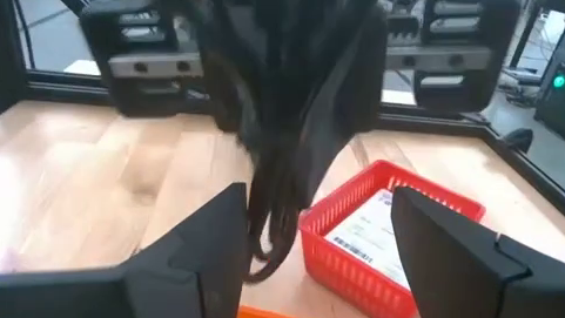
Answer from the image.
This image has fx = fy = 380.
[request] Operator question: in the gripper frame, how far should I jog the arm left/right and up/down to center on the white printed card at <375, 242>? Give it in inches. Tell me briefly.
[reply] Go 2.2 inches right and 5.4 inches down.
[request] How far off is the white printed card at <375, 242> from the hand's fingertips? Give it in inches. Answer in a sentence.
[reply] From the end effector fingertips to the white printed card at <375, 242> it is 9.3 inches.
